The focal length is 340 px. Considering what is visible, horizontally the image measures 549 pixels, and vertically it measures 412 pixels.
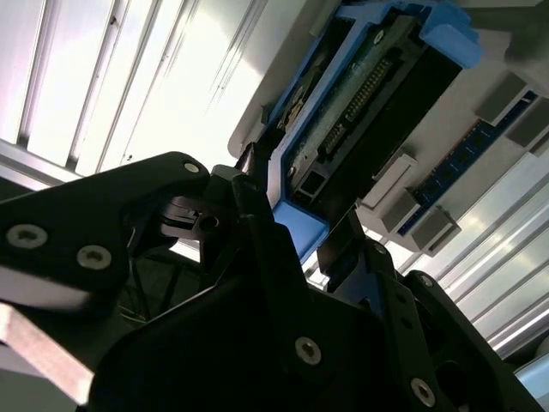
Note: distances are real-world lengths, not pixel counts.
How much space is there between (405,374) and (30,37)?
30.4cm

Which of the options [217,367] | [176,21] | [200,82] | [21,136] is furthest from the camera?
[21,136]

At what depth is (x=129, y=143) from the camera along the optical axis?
0.917 feet

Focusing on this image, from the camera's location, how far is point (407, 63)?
0.10m

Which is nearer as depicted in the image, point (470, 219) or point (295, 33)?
point (295, 33)

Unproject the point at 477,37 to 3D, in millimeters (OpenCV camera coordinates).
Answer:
(56, -46, 93)

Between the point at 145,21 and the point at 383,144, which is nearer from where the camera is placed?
the point at 383,144

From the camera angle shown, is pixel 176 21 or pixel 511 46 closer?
pixel 511 46

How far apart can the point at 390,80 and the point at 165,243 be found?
8.5 cm

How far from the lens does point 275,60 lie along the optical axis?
0.800 feet

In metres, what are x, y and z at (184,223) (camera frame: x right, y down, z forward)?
(-0.027, 0.006, 0.102)

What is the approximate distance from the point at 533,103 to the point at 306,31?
0.589 ft

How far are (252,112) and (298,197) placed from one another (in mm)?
159

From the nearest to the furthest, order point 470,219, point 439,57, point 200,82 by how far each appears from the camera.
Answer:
point 439,57
point 200,82
point 470,219

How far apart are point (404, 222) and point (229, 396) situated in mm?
252

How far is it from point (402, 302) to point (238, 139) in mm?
206

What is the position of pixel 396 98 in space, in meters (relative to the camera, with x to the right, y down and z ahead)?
(0.038, -0.033, 0.105)

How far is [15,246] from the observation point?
2.32 inches

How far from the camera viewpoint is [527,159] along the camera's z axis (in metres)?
0.28

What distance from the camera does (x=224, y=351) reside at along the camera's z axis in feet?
0.21

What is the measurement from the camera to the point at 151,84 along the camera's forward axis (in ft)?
0.84

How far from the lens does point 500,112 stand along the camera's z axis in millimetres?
233

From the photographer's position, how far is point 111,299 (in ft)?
0.20
